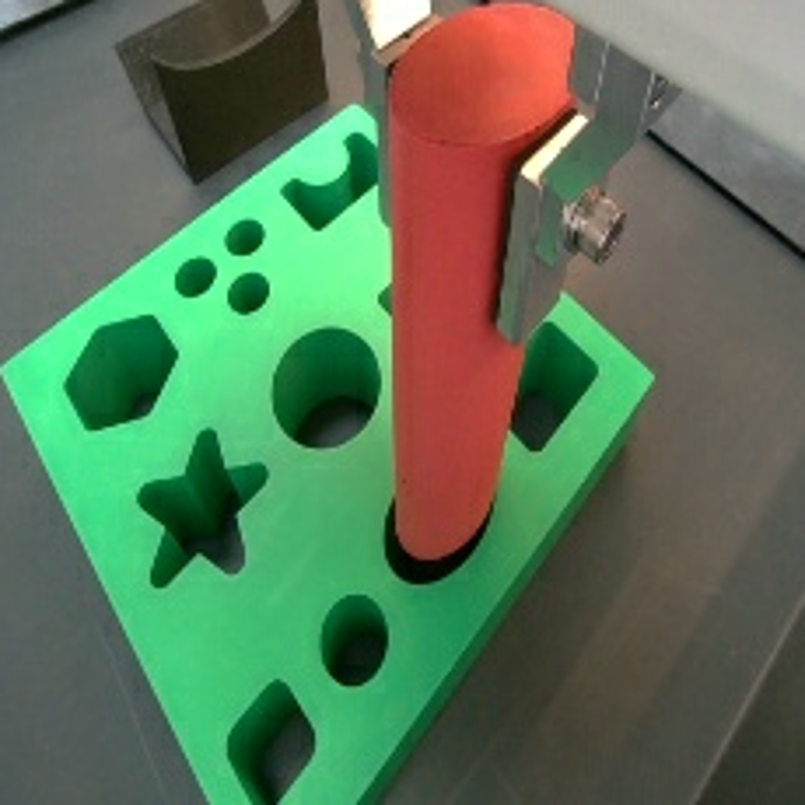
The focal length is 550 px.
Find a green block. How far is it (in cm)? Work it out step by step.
Pixel: (176, 414)
Edge pixels: (105, 290), (486, 635)
Apparent size = √((486 − 105)² + (635 − 290)²) = 514 px
True size ≈ 23.0 cm
Depth = focal length × true size / apparent size = 550 × 23.0 / 514 = 24.6 cm
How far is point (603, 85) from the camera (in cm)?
9.6
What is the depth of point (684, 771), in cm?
23.6
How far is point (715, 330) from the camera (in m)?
0.338
